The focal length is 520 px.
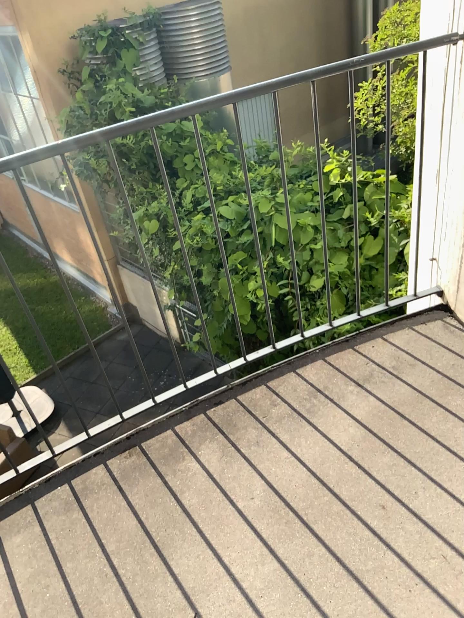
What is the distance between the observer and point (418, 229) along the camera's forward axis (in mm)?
2262

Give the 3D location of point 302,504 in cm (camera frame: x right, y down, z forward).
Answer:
(20, 58, 154)

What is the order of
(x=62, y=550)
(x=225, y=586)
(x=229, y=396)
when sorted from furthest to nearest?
(x=229, y=396) > (x=62, y=550) > (x=225, y=586)

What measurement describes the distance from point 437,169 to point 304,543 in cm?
140

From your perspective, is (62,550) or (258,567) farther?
(62,550)

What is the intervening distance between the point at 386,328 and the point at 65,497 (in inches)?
52.8

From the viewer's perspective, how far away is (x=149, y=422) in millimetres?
1905

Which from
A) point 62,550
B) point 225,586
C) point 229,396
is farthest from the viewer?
point 229,396

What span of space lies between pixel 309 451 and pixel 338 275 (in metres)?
2.71

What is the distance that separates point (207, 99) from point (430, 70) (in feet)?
3.06

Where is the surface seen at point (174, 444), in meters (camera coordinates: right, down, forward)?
(-0.20, 0.47, 1.80)

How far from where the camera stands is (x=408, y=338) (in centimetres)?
204

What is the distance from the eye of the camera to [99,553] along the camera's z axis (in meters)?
1.51

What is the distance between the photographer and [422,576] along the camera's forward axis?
4.33ft

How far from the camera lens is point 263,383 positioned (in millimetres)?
1961

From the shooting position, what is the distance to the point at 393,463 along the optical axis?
5.24ft

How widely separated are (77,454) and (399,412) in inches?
44.1

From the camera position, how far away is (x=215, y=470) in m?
1.68

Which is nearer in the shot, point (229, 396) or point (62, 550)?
point (62, 550)

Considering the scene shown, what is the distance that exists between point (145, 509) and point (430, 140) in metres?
1.67

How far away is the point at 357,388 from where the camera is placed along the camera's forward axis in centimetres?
187

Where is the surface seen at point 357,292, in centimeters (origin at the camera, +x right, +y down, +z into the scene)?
(100, -12, 415)
